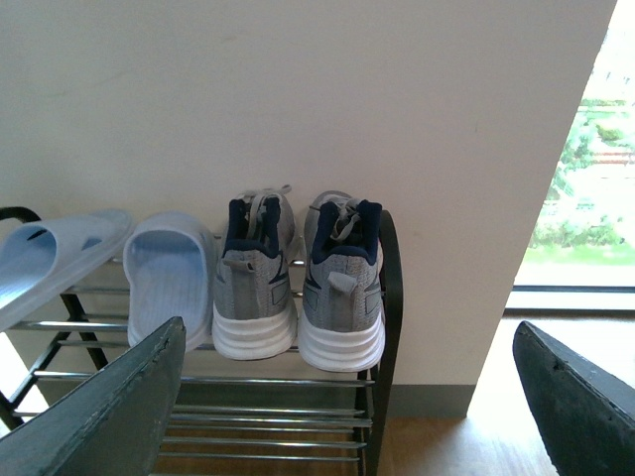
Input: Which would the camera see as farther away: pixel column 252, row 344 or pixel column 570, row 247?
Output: Pixel column 570, row 247
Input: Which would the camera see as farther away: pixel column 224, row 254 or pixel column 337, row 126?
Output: Pixel column 337, row 126
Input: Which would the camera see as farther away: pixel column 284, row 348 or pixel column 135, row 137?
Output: Pixel column 135, row 137
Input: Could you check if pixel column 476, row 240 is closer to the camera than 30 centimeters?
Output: No
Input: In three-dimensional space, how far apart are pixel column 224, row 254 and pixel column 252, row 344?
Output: 8.2 centimeters
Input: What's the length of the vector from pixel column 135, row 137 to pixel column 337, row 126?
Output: 26.5 centimeters
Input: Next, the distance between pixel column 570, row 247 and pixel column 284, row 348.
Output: 120.6 centimeters
